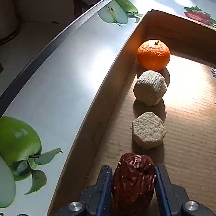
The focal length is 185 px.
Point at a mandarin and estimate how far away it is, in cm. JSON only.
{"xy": [153, 54], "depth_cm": 17.9}
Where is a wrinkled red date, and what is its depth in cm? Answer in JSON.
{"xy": [133, 184], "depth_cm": 10.7}
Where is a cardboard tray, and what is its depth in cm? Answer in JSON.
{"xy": [206, 39], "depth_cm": 22.1}
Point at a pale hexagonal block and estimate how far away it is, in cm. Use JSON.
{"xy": [149, 130], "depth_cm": 14.0}
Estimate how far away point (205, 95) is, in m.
0.19
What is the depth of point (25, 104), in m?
0.14
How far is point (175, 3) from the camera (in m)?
0.33
